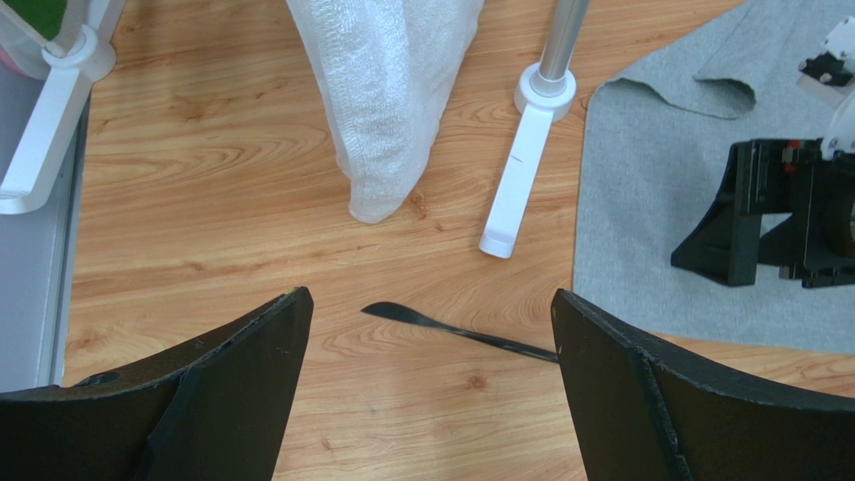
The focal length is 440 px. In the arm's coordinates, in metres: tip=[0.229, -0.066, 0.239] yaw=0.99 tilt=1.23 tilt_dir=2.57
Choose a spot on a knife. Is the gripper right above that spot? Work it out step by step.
Knife: at (452, 327)
Going straight down, the gripper lands at: (437, 361)
Gap right in the picture: about 0.013 m
Gap up in the picture: about 0.030 m
Picture right, in the arm's axes = (cos(yaw), sin(yaw)) = (cos(0.99), sin(0.99)) = (0.549, 0.836)
Picture up, in the arm's axes = (-sin(yaw), cos(yaw)) = (-0.836, 0.549)
Move = gap right * picture right + gap up * picture up = 0.013 * (0.549, 0.836) + 0.030 * (-0.836, 0.549) = (-0.018, 0.027) m
New position = tip + move = (0.229, -0.066) + (-0.018, 0.027) = (0.211, -0.039) m
Distance to move = sqrt((-0.018)^2 + 0.027^2) = 0.032 m
Lined up (within 0.02 m)? 0.032 >= 0.02, so no
